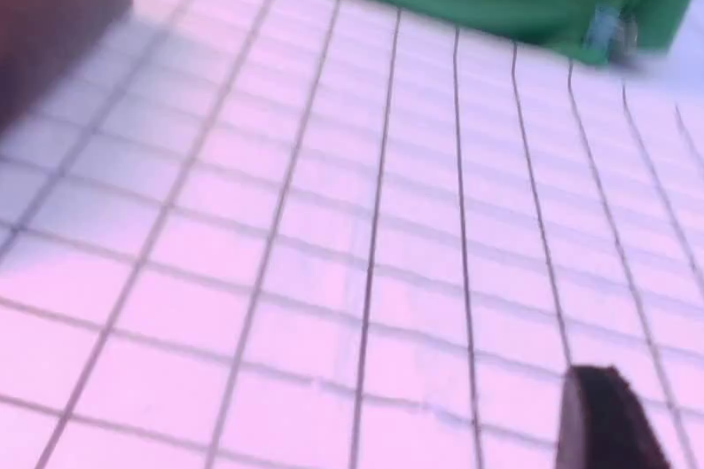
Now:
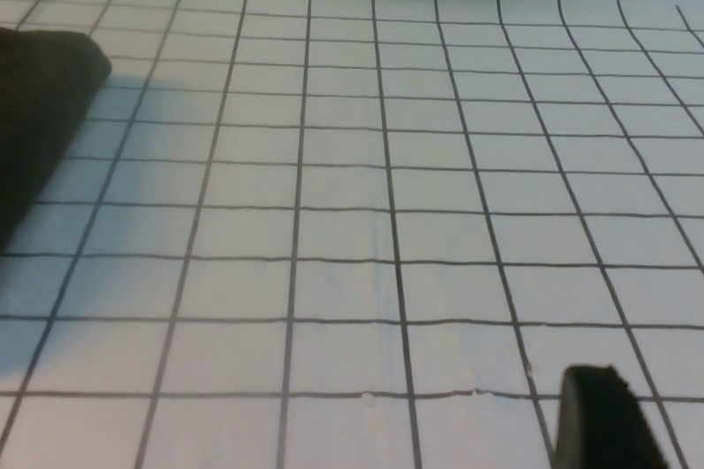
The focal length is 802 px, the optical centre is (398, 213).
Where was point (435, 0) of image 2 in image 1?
[457, 31]
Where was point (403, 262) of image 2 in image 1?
[377, 266]
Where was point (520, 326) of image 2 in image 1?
[475, 355]
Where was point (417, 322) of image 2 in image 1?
[378, 325]
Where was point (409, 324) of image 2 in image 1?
[370, 326]
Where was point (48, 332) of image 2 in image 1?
[11, 241]
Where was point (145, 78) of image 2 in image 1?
[164, 23]
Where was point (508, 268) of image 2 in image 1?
[474, 296]
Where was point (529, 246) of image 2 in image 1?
[497, 281]
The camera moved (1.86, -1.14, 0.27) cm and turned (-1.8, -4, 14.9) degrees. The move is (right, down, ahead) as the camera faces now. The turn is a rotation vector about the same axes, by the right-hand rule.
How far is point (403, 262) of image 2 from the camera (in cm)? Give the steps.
In image 1: (377, 266)
Lens distortion: small
Without the rotation = (377, 266) rotated by (1.8, 4, -14.9) degrees = (443, 237)
Shift in x = 443 - 403 = 40 px
Pixels from centre = 443 - 398 = 45 px
Depth = (focal length · move right - pixels from centre · move ahead) / shift = (802 · 1.86 - 45 · 0.27) / 40 = (1491.72 - 12.15) / 40 = 1479.57 / 40 = 37.0 cm
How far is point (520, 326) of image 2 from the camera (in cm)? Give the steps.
In image 1: (475, 355)
Lens distortion: small
Without the rotation = (475, 355) rotated by (1.8, 4, -14.9) degrees = (562, 299)
Shift in x = 562 - 520 = 42 px
Pixels from centre = 562 - 398 = 164 px
Depth = (focal length · move right - pixels from centre · move ahead) / shift = (802 · 1.86 - 164 · 0.27) / 42 = (1491.72 - 44.28) / 42 = 1447.44 / 42 = 34.5 cm
